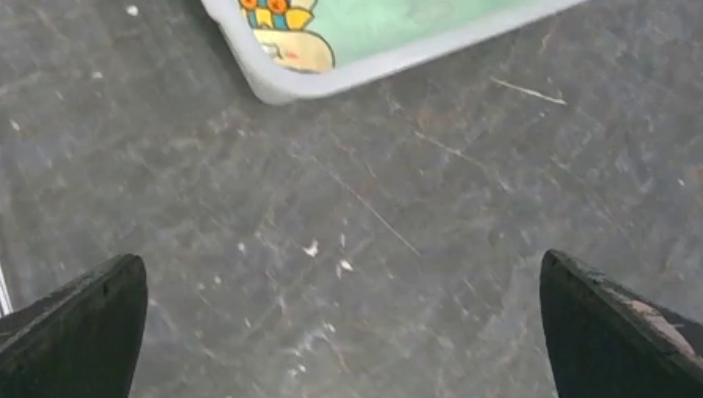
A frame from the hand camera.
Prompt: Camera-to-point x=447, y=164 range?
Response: 50.1 cm

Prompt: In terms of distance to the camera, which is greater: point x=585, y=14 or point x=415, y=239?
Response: point x=585, y=14

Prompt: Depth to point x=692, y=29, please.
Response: 63.8 cm

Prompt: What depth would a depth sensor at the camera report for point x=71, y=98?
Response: 42.6 cm

